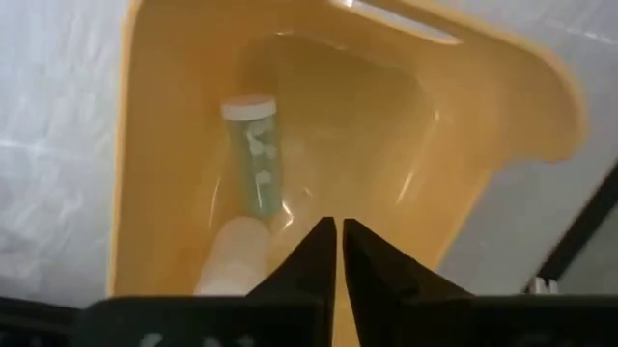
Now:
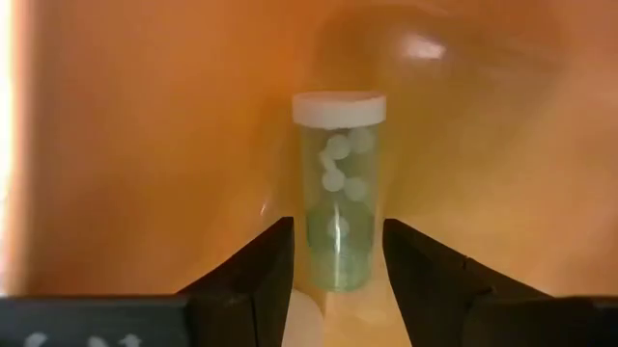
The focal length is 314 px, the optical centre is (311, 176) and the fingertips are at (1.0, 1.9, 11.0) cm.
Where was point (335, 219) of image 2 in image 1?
[261, 172]
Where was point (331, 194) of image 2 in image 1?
[256, 157]
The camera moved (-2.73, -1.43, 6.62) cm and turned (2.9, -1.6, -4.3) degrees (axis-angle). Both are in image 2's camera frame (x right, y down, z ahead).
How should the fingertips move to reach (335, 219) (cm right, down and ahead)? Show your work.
Same point in image 1: (261, 172)
Lens distortion: small
Without the rotation = (261, 172) rotated by (-2.9, 1.6, 4.3) degrees = (270, 184)
Parallax in x = 270 - 335 = -65 px
Pixels from centre = 270 - 311 = -41 px
Depth = (focal length × move right - pixels from centre × move ahead) / parallax = (314 × (-2.73) - (-41) × 6.62) / (-65) = (-857.22 - (-271.42)) / (-65) = -585.8 / (-65) = 9.0 cm
Right of the camera = (x - centre x) × depth / focal length = (335 - 311) × 9.0 / 314 = 0.7 cm
Down from the camera = (y - centre y) × depth / focal length = (219 - 176) × 9.0 / 314 = 1.2 cm
From the fingertips = (right, down, depth) - fingertips = (0.7, 1.2, 9.0) - (1.0, 1.9, 11.0) = (-0.3, -0.7, -2.0) cm
Between the fingers? maybe
